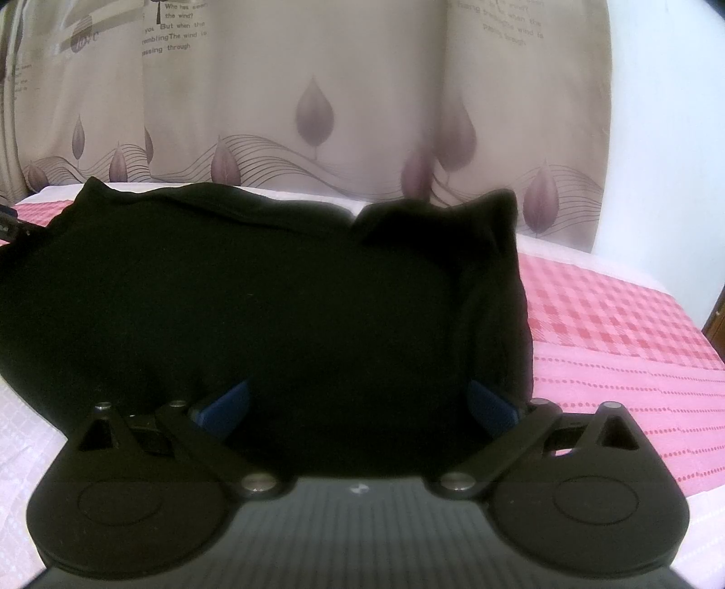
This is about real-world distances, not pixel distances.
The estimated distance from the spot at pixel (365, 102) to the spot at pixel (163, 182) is 35 cm.
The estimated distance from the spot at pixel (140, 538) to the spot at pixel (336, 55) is 46 cm.
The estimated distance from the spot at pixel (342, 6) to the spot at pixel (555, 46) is 26 cm.
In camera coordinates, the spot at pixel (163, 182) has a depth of 47 cm.
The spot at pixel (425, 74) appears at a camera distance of 34 cm.
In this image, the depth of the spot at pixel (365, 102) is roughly 38 cm.
